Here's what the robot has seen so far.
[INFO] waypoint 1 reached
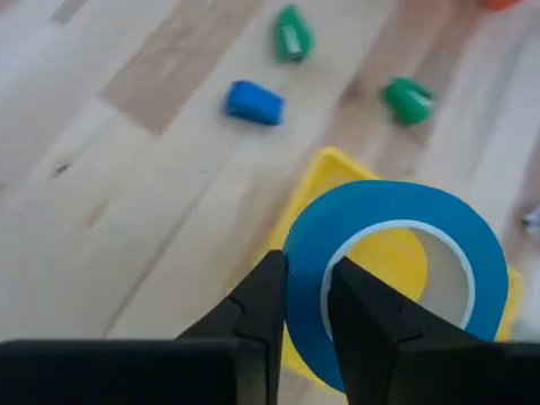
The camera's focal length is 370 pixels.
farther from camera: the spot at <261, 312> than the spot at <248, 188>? No
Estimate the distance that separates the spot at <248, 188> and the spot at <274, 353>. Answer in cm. 17.8
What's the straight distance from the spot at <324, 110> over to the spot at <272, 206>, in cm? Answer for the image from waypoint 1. 8.7
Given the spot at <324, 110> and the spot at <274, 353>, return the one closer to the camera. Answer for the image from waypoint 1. spot at <274, 353>
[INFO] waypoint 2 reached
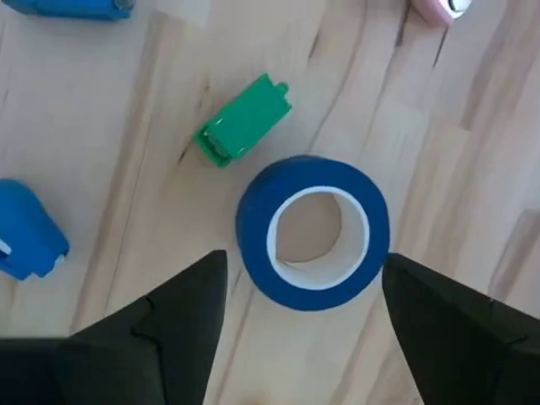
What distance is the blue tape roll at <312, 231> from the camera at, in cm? 16.4
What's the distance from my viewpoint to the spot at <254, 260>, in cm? 13.6
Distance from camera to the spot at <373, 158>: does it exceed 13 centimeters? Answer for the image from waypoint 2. Yes
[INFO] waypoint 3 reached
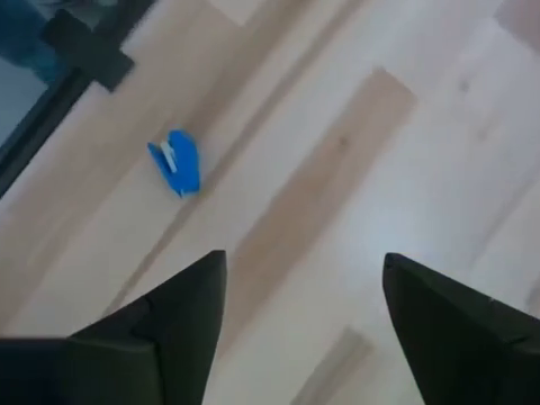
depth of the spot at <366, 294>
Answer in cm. 23.6
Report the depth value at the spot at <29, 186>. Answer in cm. 23.1
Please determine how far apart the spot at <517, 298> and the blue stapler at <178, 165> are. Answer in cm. 23.8
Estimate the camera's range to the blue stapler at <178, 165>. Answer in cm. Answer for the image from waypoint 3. 22.2
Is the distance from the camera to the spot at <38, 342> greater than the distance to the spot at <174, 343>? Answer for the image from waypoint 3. No
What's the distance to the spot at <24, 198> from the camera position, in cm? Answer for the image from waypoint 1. 20.8
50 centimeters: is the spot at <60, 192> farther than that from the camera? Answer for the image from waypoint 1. No
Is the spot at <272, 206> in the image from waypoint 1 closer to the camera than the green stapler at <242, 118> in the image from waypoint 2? No
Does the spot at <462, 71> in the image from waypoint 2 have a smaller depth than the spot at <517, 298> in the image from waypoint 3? Yes
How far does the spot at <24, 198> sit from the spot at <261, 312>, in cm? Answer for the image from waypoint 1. 19.8
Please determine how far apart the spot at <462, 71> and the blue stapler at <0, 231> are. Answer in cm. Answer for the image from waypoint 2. 19.8
